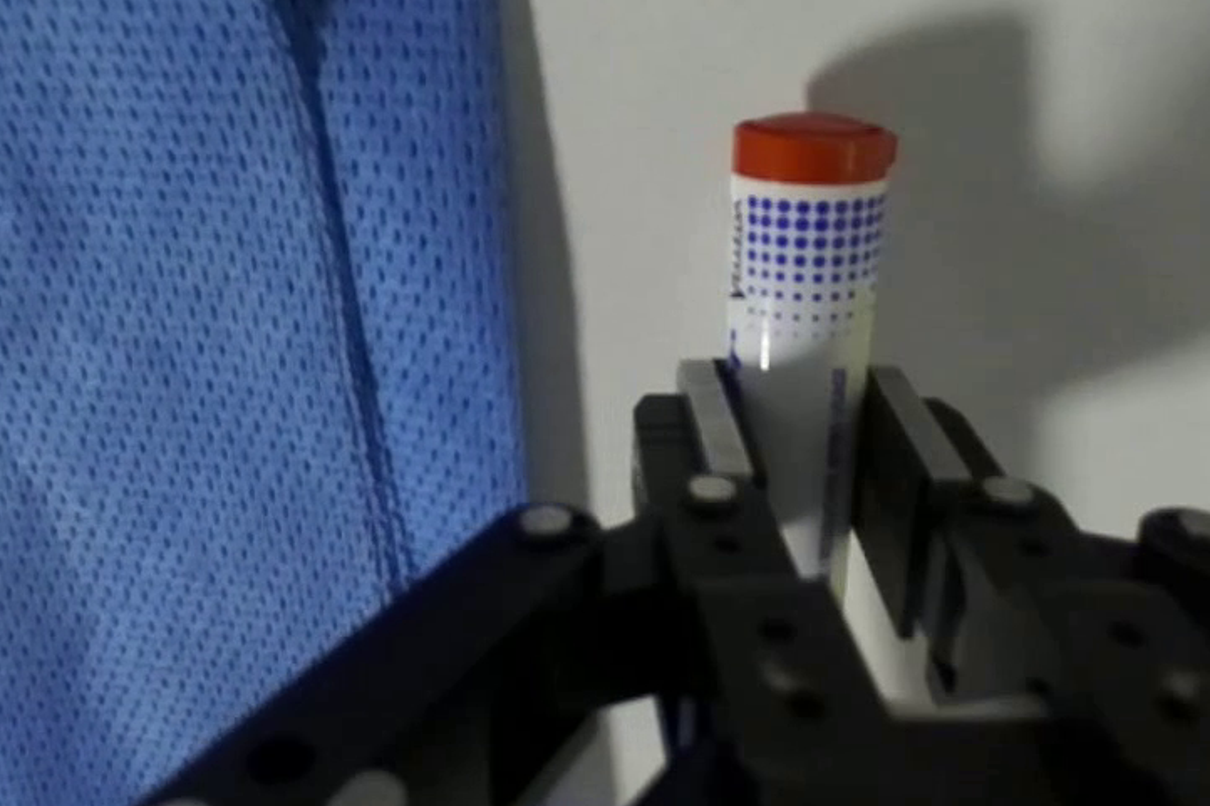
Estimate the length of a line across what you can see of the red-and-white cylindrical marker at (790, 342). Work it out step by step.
Physical size ≈ 1.8 cm
Edges: (731, 335), (868, 352)
Size in pixels = √((868 − 731)² + (352 − 335)²) = 138 px
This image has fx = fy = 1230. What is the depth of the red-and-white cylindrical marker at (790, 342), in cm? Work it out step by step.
Depth = focal length × physical size / size in pixels = 1230 × 1.8 / 138 = 16.0 cm
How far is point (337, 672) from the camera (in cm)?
10.0
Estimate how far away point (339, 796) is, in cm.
8.7
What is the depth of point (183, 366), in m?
0.198
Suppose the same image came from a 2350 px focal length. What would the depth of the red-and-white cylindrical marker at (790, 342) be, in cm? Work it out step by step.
Depth = focal length × physical size / size in pixels = 2350 × 1.8 / 138 = 30.7 cm
